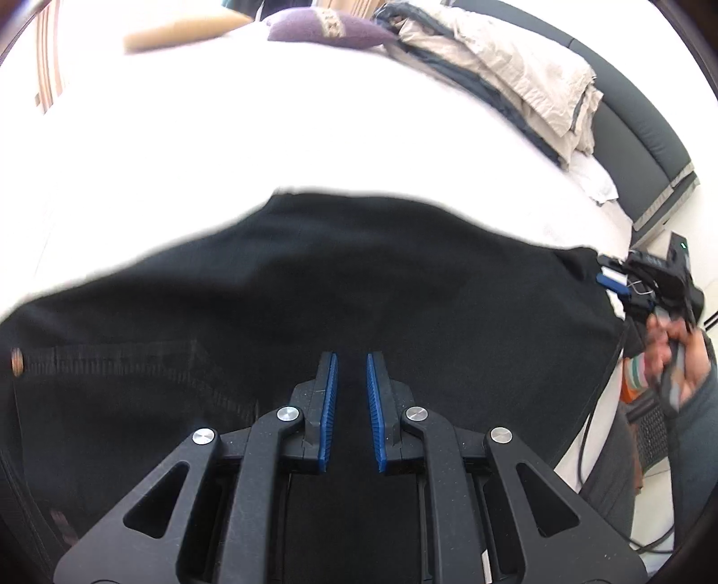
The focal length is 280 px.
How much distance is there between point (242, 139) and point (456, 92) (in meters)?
0.85

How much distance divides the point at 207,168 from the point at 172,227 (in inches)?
3.27

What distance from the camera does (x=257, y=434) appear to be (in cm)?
6.6

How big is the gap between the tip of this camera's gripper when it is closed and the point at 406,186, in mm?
269

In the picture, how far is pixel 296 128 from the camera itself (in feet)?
1.10

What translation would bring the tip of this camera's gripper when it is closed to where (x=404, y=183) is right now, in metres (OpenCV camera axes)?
(0.067, -0.170, 0.203)

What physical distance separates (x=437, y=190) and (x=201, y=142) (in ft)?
1.07

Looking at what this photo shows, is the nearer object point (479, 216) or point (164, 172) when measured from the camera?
point (164, 172)

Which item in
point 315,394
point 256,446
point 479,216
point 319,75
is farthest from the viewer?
point 319,75

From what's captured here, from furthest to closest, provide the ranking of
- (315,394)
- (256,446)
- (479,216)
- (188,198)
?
(479,216), (188,198), (315,394), (256,446)

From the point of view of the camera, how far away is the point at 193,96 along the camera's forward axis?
335mm

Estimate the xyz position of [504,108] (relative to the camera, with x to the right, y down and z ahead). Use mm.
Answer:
(595, -709, 791)

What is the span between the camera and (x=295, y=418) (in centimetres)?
7.4

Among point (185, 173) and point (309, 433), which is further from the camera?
point (185, 173)

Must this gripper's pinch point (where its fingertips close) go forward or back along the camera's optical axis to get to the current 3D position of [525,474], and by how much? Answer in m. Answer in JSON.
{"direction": "back", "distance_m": 0.081}

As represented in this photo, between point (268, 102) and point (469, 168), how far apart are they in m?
0.37

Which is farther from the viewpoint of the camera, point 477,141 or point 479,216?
point 477,141

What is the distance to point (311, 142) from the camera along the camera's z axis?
323mm

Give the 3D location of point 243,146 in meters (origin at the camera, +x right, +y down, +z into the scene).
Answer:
(-0.134, -0.174, 0.287)

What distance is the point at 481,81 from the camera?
0.75 metres

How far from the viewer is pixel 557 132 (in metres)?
0.66

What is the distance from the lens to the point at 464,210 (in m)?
0.35

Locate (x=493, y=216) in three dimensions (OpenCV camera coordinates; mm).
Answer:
(215, -110, 376)

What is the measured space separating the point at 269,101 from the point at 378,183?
0.841ft

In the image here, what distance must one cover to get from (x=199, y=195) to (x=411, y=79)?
2.505 feet

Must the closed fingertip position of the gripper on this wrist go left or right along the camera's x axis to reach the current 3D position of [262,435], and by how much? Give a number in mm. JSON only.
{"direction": "left", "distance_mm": 25}

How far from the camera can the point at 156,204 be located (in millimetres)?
230
